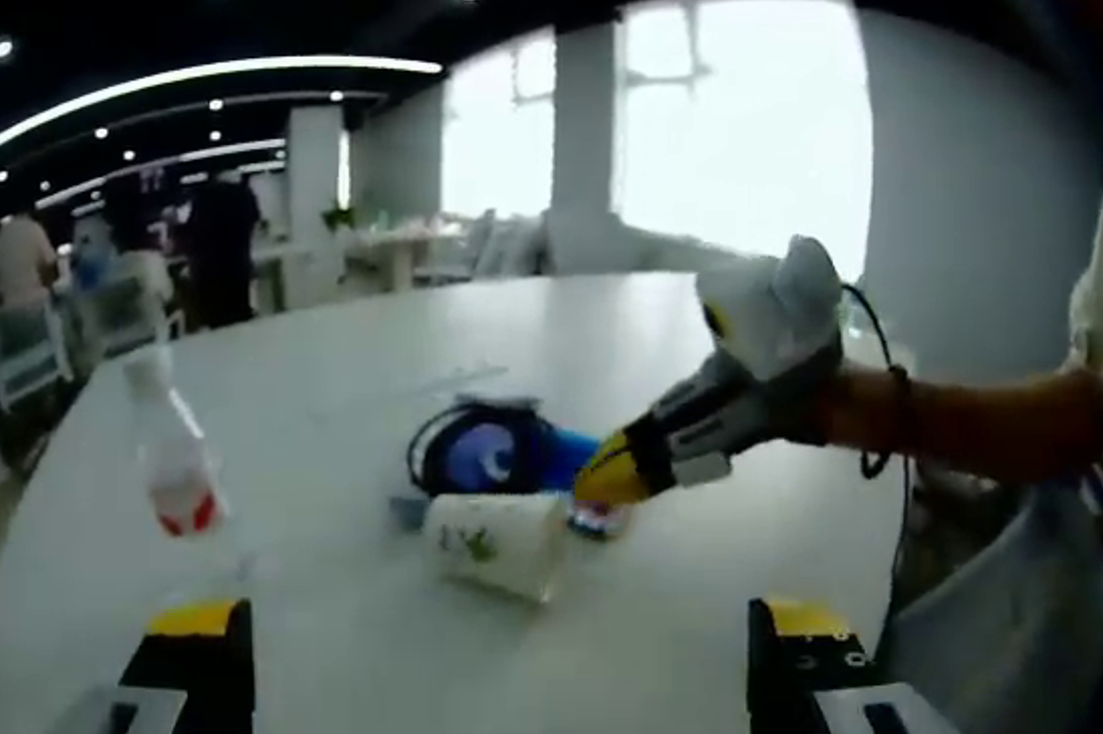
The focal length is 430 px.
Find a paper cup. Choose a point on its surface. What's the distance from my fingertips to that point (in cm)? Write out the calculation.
Where the fingertips would meet: at (486, 590), depth ≈ 12.4 cm
Paper cup: at (493, 541), depth ≈ 24.7 cm
Forward = object depth - fingertip depth = 24.7 - 12.4 = 12.3 cm
Right of the fingertips ≈ 0.1 cm
Down from the fingertips ≈ 1.8 cm
Straight-line distance = √(forward² + right² + down²) = √(12.3² + 0.1² + 1.8²) = 12.4 cm
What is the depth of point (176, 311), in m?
1.891
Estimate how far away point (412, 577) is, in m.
0.280
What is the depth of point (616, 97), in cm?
222.0
